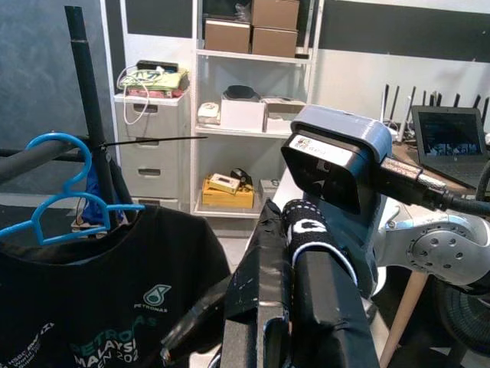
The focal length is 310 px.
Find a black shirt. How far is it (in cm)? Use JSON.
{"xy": [126, 307], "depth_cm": 37.8}
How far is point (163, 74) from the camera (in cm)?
122.5
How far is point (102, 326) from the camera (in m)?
0.37
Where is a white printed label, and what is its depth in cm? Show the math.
Location: (339, 156)
Edges: (291, 140), (348, 159)
Span in the image = √((348 - 291)² + (159 - 140)²) = 60 px
Real span ≈ 2.9 cm
Depth = focal length × real span / span in the image = 310 × 2.9 / 60 = 15.0 cm
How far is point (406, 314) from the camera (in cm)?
92.4
